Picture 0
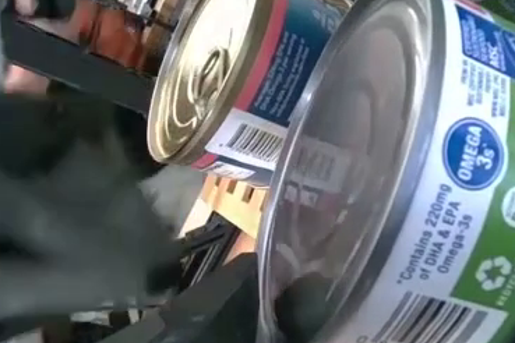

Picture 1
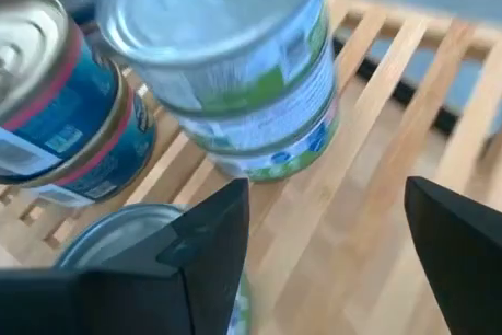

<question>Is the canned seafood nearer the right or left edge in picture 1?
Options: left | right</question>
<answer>left</answer>
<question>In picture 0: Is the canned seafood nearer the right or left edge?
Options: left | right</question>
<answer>right</answer>
